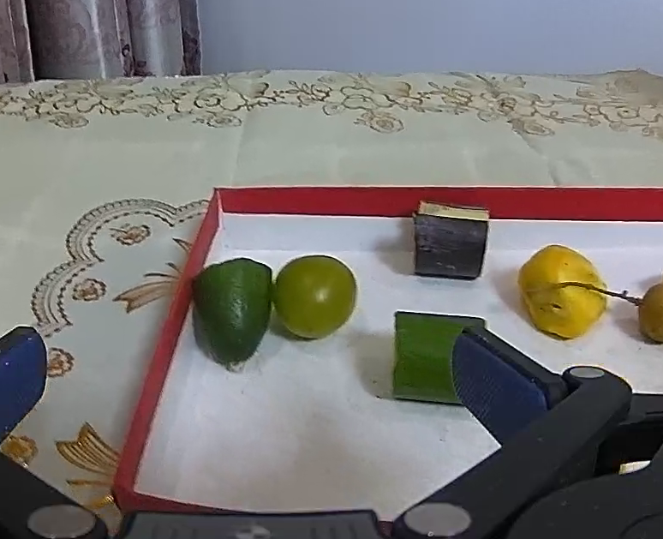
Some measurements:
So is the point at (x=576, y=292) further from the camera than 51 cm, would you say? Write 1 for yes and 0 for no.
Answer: 0
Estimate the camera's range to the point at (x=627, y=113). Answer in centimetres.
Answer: Estimated at 50.3 cm.
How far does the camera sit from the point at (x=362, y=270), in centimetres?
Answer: Maybe 31.3 cm.
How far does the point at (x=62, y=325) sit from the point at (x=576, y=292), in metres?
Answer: roughly 0.229 m
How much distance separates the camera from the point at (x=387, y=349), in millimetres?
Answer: Maybe 267 mm.
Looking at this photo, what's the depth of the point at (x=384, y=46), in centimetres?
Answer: Around 113.0 cm.
